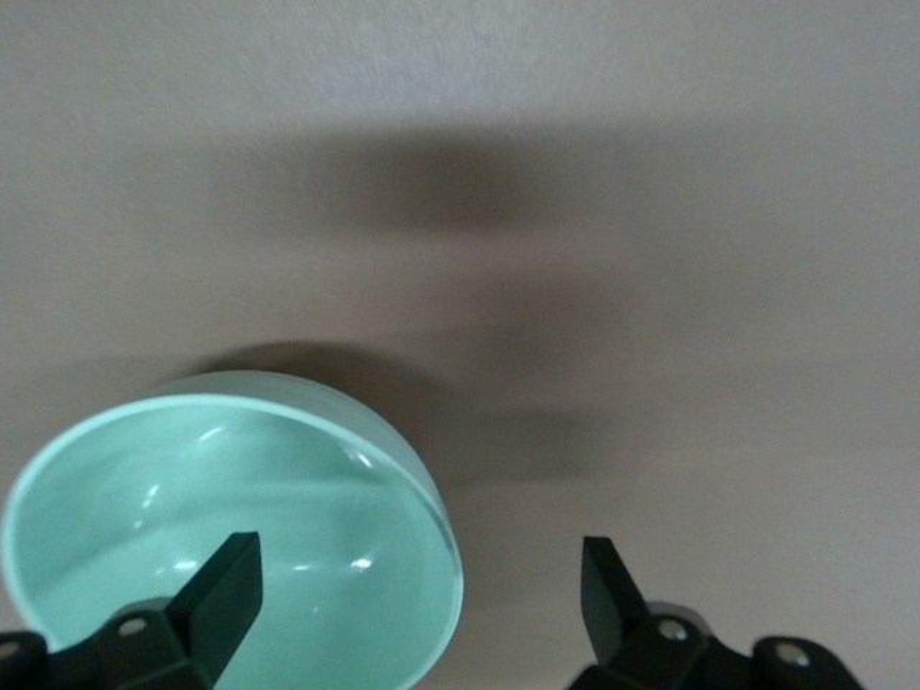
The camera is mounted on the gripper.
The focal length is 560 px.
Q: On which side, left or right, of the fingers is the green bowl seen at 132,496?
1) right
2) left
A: 2
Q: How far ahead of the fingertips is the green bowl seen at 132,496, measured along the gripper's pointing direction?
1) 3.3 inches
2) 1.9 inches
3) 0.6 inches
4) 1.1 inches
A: 4
